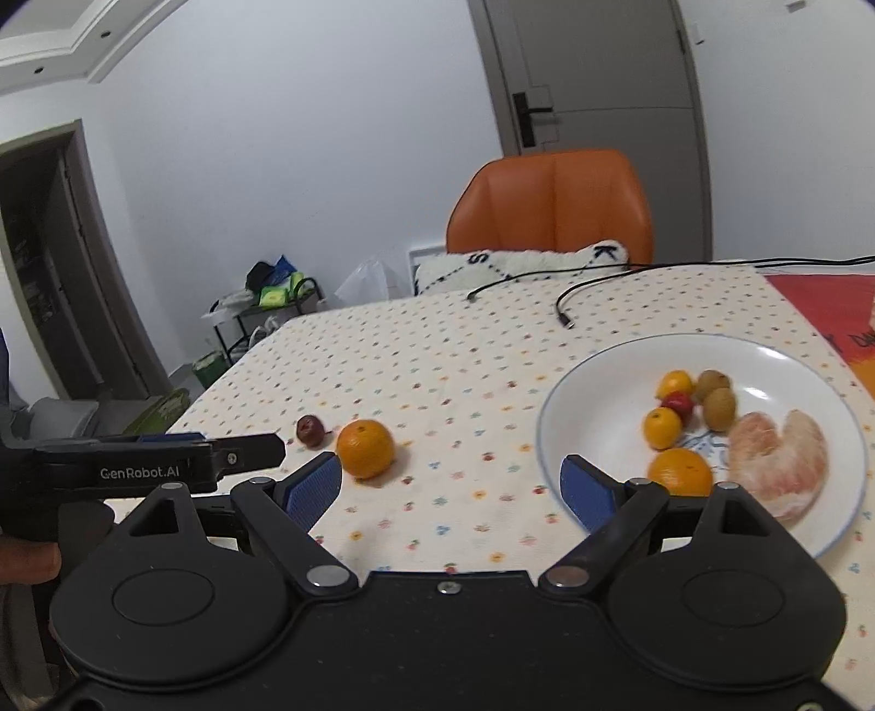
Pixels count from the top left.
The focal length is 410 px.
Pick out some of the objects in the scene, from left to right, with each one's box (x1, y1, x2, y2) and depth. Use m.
1. white plastic bag: [201, 289, 258, 327], 1.880 m
2. white plastic bag: [335, 257, 389, 306], 1.665 m
3. orange fruit: [336, 420, 394, 480], 0.262 m
4. white patterned cushion: [415, 240, 628, 294], 0.885 m
5. orange leather chair: [446, 150, 653, 263], 0.822 m
6. gray door: [480, 0, 710, 262], 1.284 m
7. white plate: [537, 334, 867, 557], 0.258 m
8. orange fruit: [641, 407, 683, 450], 0.220 m
9. orange fruit: [648, 448, 713, 496], 0.170 m
10. orange fruit: [655, 370, 695, 401], 0.251 m
11. red cherry tomato: [661, 391, 695, 424], 0.232 m
12. brown longan fruit: [694, 370, 731, 404], 0.235 m
13. brown longan fruit: [702, 387, 737, 433], 0.215 m

